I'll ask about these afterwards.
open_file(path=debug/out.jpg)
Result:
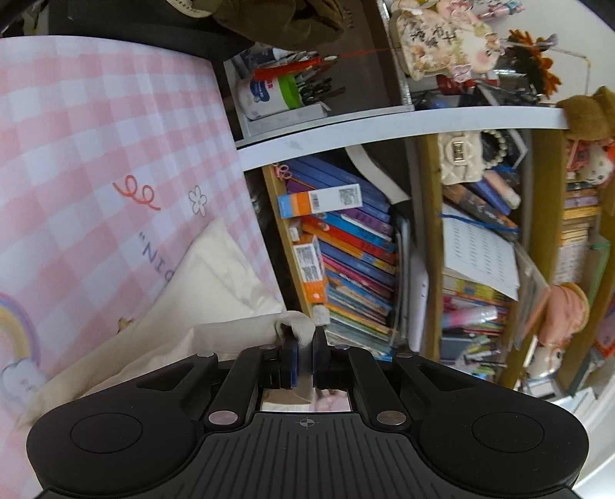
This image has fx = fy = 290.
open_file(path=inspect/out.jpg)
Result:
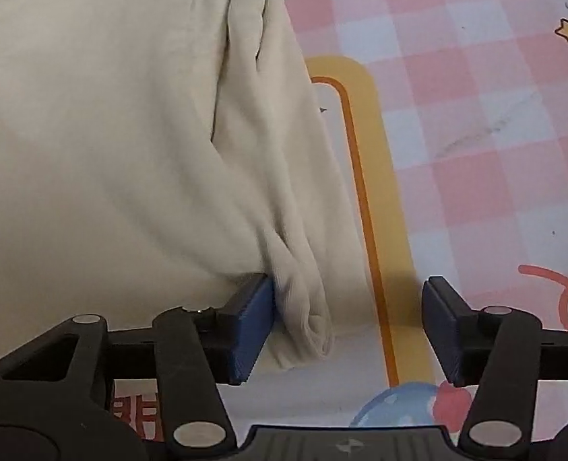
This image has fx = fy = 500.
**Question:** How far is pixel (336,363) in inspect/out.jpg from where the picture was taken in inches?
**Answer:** 6.5

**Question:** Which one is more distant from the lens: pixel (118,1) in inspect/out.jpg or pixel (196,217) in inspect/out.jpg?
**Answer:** pixel (118,1) in inspect/out.jpg

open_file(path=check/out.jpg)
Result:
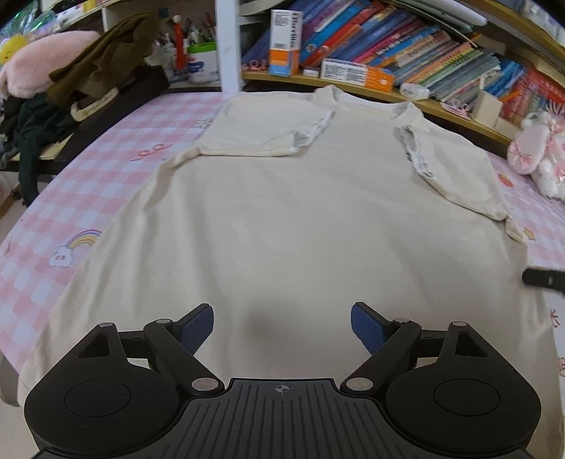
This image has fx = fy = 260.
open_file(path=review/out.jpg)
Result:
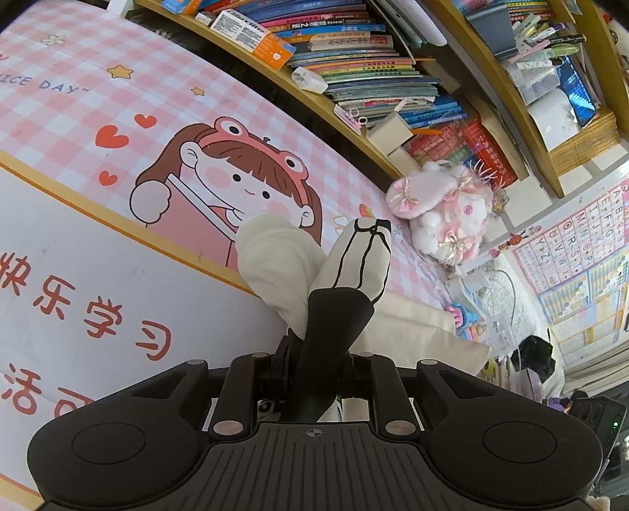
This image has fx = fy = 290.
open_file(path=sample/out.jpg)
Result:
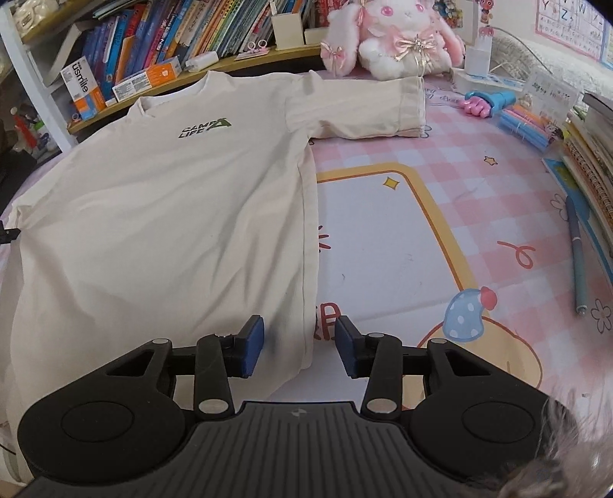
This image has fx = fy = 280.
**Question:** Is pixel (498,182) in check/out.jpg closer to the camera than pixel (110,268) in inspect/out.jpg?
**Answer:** No.

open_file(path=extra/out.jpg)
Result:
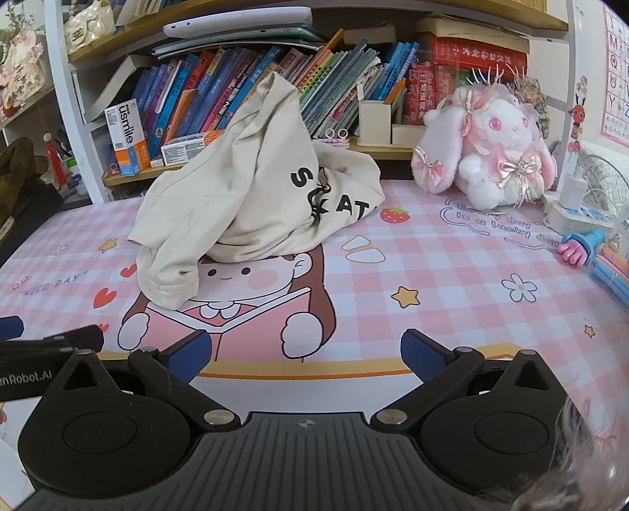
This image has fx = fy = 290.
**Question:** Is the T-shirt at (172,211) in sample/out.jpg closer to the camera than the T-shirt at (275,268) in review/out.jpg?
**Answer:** No.

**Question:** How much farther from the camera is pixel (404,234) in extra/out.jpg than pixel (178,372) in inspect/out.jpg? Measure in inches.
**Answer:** 9.4

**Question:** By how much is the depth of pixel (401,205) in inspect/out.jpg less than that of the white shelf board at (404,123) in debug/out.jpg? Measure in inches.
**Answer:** 8.1

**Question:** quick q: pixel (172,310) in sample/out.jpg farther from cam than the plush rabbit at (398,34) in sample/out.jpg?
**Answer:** No.

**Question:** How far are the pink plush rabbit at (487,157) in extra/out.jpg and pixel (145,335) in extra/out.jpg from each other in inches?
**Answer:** 17.3

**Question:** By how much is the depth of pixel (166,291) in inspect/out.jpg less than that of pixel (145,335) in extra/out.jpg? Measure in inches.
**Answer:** 2.9

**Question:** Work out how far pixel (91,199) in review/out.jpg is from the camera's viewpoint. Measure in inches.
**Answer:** 6.6

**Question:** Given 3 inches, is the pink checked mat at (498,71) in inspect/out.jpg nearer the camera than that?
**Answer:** No.

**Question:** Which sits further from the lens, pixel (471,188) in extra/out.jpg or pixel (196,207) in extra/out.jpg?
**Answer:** pixel (471,188) in extra/out.jpg

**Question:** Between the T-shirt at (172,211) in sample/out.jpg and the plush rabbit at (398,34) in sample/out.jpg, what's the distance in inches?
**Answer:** 15.5

